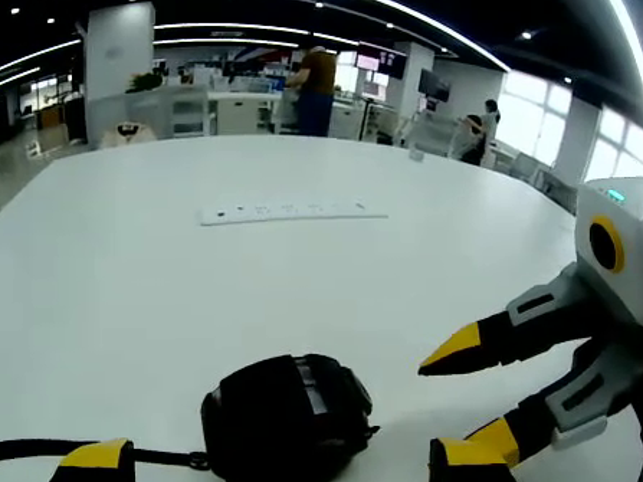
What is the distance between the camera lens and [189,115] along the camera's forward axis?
2.458 metres

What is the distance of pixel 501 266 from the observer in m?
0.456

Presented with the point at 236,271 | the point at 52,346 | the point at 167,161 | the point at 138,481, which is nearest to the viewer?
the point at 138,481

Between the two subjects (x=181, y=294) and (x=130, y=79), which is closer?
(x=181, y=294)

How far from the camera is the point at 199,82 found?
491.2cm

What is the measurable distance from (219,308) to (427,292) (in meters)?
0.234

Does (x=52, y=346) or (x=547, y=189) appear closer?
(x=52, y=346)

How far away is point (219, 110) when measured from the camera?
276.4 cm

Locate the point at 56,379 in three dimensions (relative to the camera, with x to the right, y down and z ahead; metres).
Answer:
(-0.211, 0.100, 0.156)

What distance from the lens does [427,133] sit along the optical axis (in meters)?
3.180

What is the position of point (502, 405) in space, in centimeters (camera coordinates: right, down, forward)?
(17.3, 14.0, 21.6)

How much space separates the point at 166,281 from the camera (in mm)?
283

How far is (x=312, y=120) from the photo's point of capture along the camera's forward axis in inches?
112.61

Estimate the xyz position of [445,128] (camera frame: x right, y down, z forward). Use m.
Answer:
(1.406, -1.321, 3.131)

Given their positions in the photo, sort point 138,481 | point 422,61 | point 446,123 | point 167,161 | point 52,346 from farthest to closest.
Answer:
point 422,61 > point 446,123 > point 167,161 > point 52,346 > point 138,481

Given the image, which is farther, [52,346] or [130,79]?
[130,79]

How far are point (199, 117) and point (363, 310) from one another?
2774 mm

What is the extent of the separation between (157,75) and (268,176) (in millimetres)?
3373

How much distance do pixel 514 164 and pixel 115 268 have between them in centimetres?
534.0

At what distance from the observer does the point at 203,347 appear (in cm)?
22.3

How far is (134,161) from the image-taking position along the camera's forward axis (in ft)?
2.037

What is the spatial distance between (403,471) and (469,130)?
3645 mm

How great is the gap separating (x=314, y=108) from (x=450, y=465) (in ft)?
9.993
